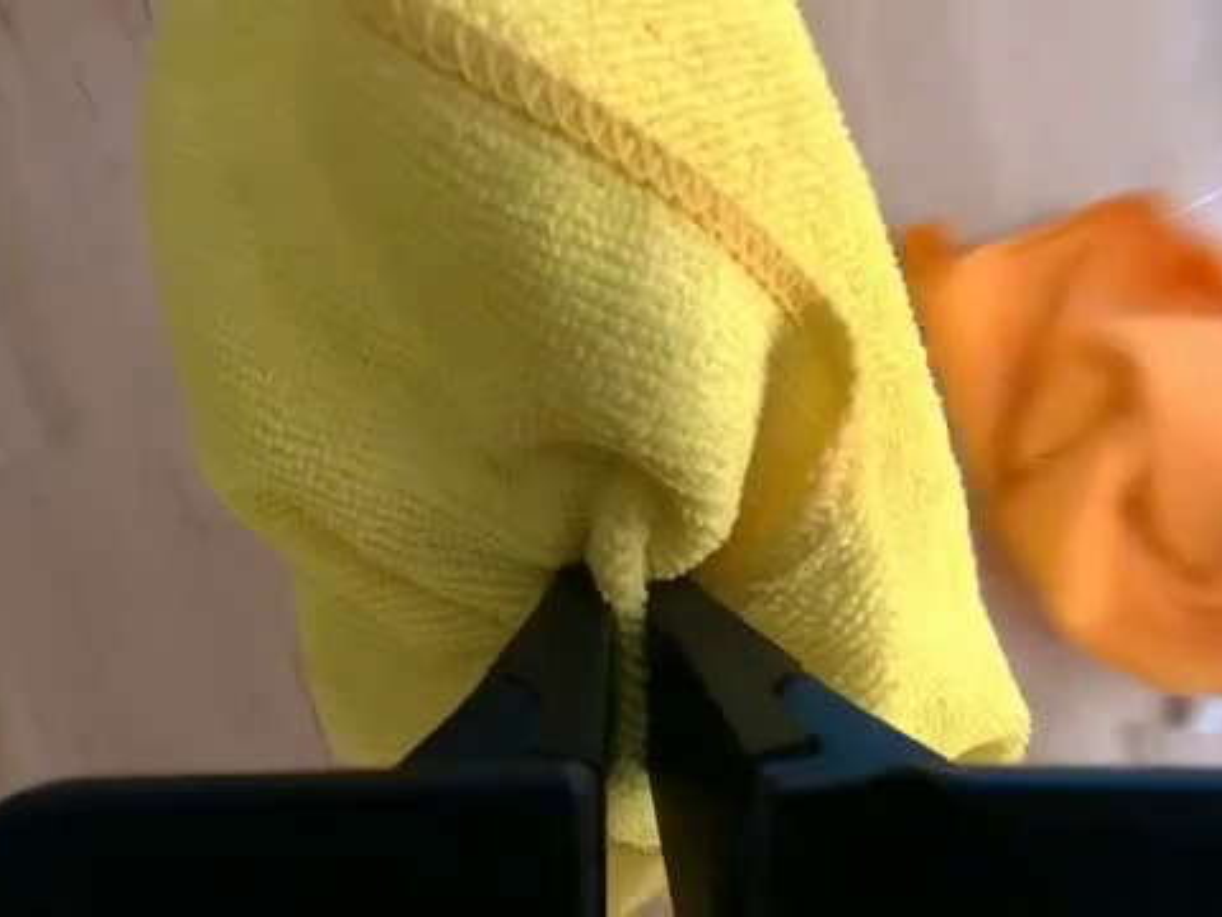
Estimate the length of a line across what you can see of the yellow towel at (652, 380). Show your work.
True span ≈ 9.6 cm
Endpoints: (181, 384), (929, 378)
Apparent span = √((929 − 181)² + (384 − 378)²) = 748 px
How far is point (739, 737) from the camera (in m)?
0.063
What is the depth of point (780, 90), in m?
0.089
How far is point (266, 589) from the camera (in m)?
0.216
